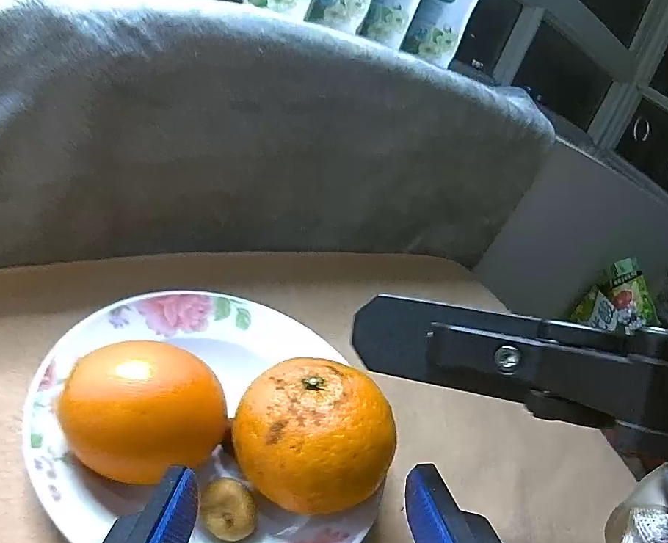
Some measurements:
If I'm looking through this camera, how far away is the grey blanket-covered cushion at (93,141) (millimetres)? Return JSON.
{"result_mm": 222}
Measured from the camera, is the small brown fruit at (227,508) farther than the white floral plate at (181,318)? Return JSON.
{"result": false}
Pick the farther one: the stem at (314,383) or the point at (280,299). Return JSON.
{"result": "point at (280,299)"}
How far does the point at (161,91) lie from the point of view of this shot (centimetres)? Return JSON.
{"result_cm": 23.0}
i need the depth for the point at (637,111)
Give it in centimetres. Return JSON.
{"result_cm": 155.6}
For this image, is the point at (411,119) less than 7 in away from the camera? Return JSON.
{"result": false}
